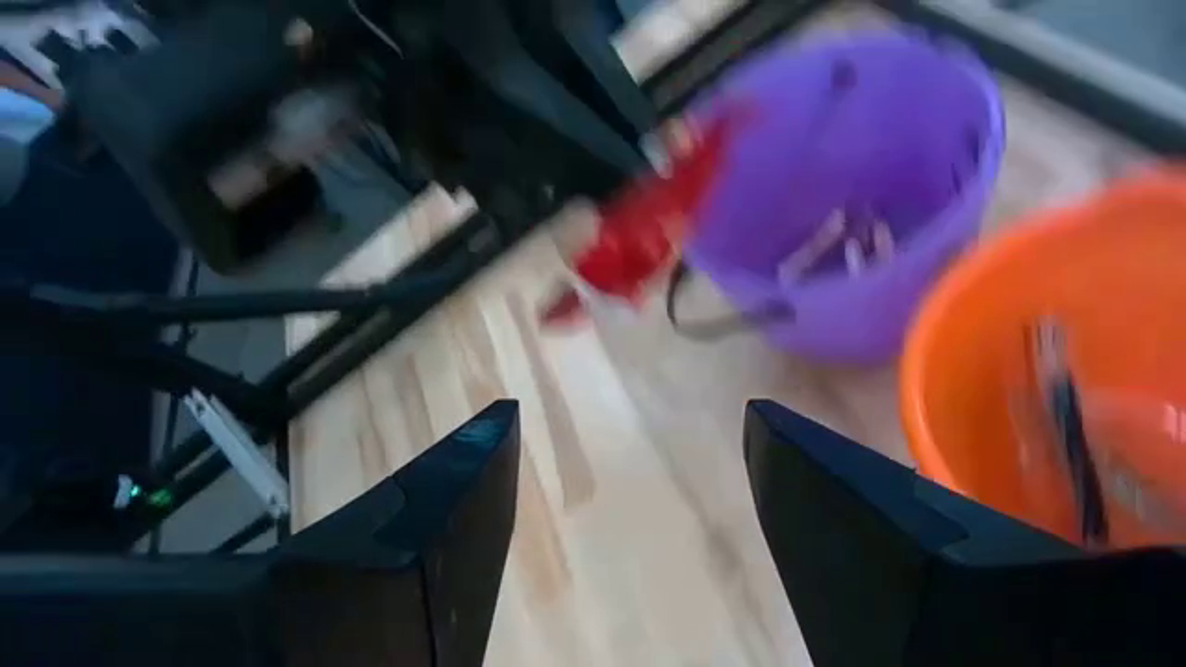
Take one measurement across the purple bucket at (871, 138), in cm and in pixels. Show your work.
True span ~ 19.1 cm
Opposite edges: (833, 360), (854, 34)
Span in the image = sqrt((854 - 833)**2 + (360 - 34)**2) = 327 px
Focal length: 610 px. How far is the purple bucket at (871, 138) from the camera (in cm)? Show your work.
Depth = focal length * true span / span in the image = 610 * 19.1 / 327 = 35.6 cm
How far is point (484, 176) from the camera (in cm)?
18.2
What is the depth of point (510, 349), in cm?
55.6
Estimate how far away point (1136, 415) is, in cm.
29.4
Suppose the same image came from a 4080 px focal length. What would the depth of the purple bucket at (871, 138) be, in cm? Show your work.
Depth = focal length * true span / span in the image = 4080 * 19.1 / 327 = 238.3 cm
